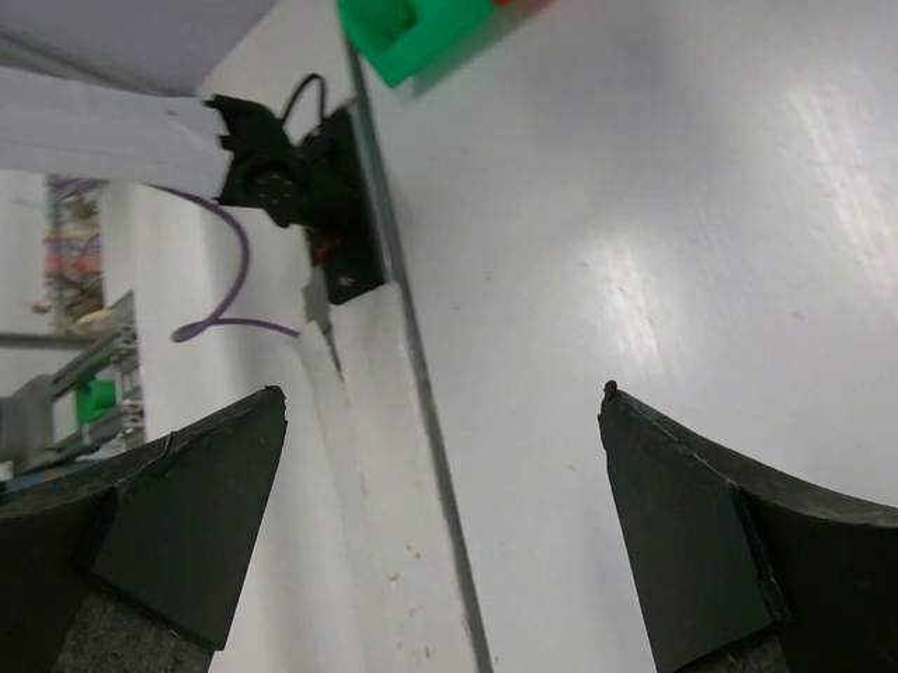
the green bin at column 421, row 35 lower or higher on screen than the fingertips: higher
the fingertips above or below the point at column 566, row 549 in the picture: above
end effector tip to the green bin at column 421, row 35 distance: 42.2 cm
